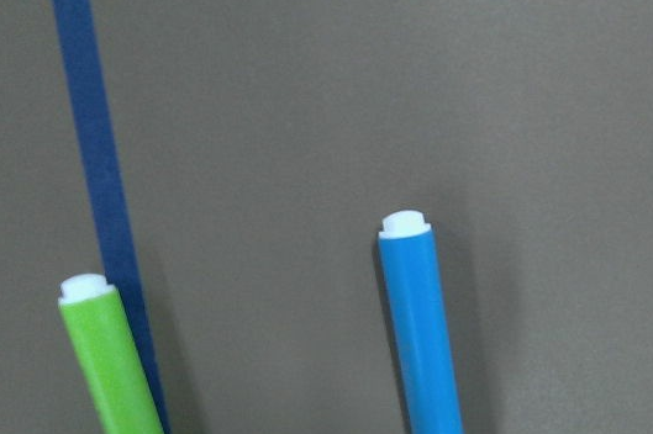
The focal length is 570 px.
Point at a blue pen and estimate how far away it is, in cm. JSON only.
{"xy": [407, 250], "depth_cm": 16.0}
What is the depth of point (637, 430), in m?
0.189
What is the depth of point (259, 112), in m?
0.164
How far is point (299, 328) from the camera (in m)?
0.177
